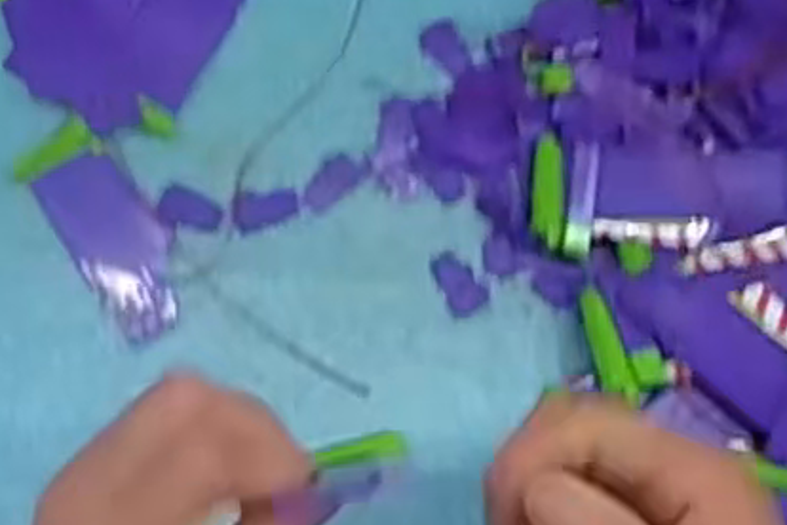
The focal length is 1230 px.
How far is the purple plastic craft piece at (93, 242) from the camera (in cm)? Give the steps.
Edges: (47, 137), (173, 327)
True size: about 8.9 cm
Apparent size = sqrt((173 - 47)^2 + (327 - 137)^2) = 228 px
Depth = focal length * true size / apparent size = 1230 * 8.9 / 228 = 48.0 cm
